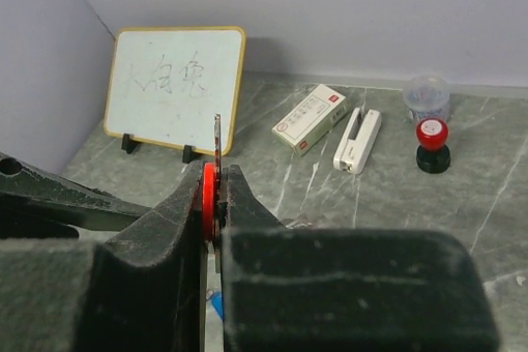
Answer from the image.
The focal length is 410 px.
Which horizontal direction must the white stapler itself travel to be centred in the picture?
A) right
B) left
B
Does the white box at 317,114 measure narrower than 5.4 inches?
A) Yes
B) No
A
i want the white stapler at 358,138 where the white box at 317,114 is. how far left/right, up/down and forward/back in camera terms?
A) left by 2.0 inches, down by 1.4 inches and forward by 1.7 inches
B) right by 2.0 inches, down by 1.4 inches and forward by 1.7 inches
C) left by 2.0 inches, up by 1.4 inches and forward by 1.7 inches
D) right by 2.0 inches, up by 1.4 inches and forward by 1.7 inches
C
